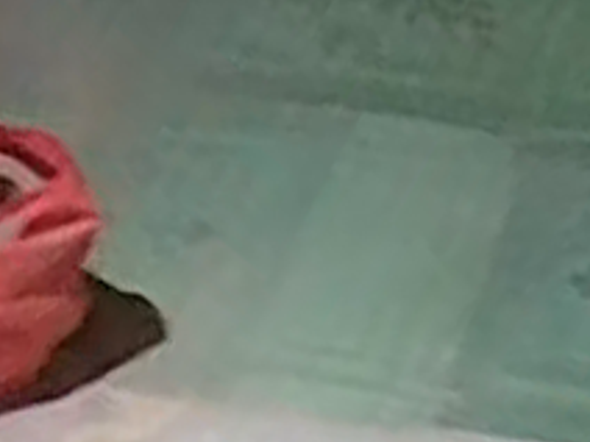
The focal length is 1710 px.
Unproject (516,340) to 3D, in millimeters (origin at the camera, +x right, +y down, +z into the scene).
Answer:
(189, 102, 1450)

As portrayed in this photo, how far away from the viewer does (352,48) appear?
182.2cm

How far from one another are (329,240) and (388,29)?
362 mm

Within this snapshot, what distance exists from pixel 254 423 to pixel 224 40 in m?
0.596

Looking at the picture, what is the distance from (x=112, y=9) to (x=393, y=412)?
2.356ft

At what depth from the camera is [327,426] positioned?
1.422 m

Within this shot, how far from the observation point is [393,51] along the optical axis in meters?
1.803

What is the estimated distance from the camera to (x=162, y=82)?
1954 mm

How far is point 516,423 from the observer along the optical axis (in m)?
1.414

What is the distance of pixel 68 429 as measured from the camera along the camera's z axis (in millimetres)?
1422

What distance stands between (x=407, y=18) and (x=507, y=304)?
443 mm

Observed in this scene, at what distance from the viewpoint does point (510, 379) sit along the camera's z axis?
56.45 inches

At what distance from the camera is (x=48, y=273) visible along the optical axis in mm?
1364

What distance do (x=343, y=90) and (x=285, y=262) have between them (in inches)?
15.45

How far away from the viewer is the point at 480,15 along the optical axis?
1.765 meters

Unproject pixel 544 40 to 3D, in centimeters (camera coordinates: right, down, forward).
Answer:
(24.8, -18.0, 169.8)

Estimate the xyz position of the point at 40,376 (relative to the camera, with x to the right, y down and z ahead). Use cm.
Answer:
(-20.8, 12.9, 142.3)
